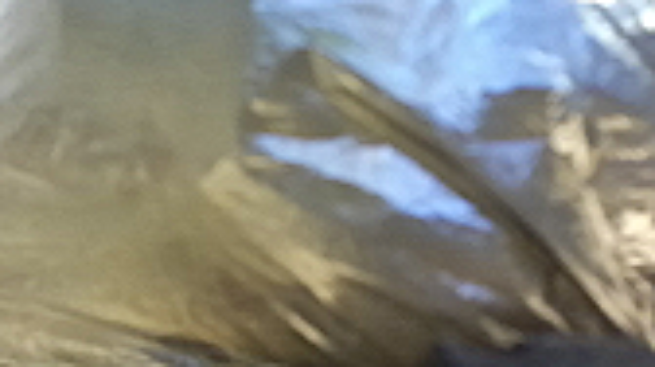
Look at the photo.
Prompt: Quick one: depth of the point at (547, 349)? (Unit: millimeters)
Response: 219 mm

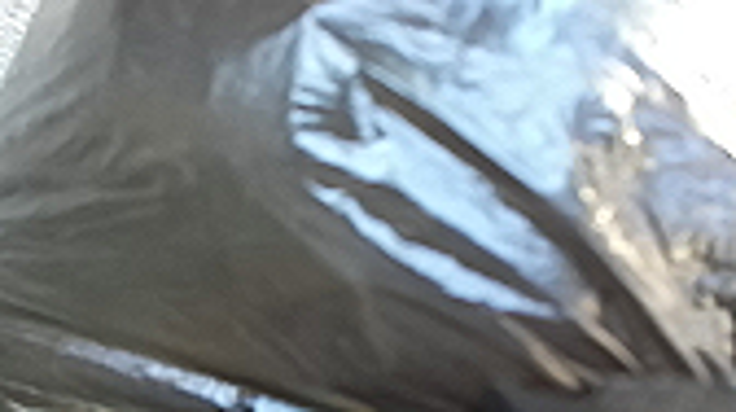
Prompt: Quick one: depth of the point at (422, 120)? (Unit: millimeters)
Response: 111 mm

